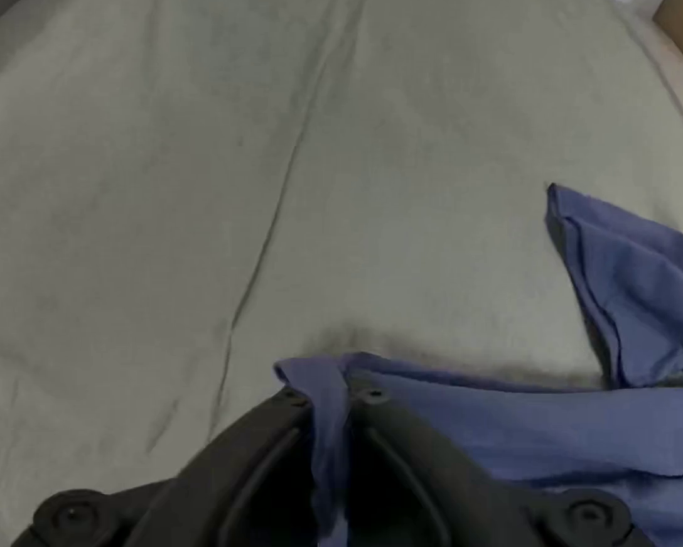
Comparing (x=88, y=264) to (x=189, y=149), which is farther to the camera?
(x=189, y=149)

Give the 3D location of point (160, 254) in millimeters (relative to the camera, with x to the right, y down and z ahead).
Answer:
(-95, -8, 173)

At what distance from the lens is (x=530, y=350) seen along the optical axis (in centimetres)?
17.7

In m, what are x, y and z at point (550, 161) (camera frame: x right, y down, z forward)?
(0.162, -0.082, 0.236)

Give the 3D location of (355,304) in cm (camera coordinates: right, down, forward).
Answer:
(0.7, 1.6, 17.6)

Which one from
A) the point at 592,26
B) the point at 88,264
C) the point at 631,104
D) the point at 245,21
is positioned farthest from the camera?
the point at 592,26

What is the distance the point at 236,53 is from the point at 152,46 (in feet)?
0.273

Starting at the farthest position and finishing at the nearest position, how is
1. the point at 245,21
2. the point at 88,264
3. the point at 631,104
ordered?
the point at 631,104 → the point at 245,21 → the point at 88,264

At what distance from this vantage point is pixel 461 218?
8.04 inches

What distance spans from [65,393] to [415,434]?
166mm

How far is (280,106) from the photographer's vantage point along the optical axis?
0.223 metres

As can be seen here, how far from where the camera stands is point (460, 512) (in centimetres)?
5.4

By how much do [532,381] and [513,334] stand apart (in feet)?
0.092

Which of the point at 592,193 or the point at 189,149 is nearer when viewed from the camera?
the point at 189,149

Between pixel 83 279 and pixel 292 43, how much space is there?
0.794 feet

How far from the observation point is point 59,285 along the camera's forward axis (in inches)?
6.18

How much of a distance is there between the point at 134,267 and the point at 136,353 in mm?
46

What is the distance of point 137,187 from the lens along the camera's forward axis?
0.609ft

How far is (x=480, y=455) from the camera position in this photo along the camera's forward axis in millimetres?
141

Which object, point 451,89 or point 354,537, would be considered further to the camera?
point 451,89

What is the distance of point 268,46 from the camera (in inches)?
9.86

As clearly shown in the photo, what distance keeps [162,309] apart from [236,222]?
6.1 cm

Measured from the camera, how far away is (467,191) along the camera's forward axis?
0.212 m
